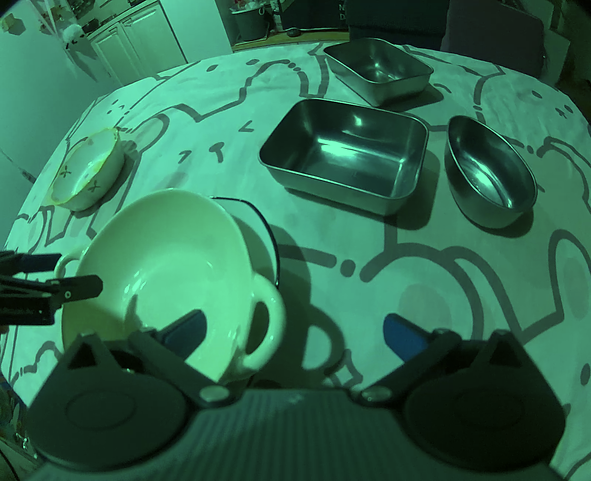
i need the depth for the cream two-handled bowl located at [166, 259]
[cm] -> 21.0
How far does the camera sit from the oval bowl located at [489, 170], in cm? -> 22.7
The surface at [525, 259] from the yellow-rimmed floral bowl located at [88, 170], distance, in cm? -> 60.4
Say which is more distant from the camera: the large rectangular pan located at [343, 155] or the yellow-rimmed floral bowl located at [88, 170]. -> yellow-rimmed floral bowl
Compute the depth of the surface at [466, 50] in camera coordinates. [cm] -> 108.6
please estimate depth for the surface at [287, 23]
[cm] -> 149.6
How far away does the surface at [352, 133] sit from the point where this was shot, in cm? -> 26.3
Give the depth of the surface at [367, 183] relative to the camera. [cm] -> 25.0
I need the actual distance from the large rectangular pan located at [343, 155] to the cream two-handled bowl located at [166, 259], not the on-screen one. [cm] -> 19.9
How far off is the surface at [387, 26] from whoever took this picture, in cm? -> 73.1
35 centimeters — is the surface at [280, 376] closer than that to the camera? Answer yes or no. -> Yes
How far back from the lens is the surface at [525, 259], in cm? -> 18.8
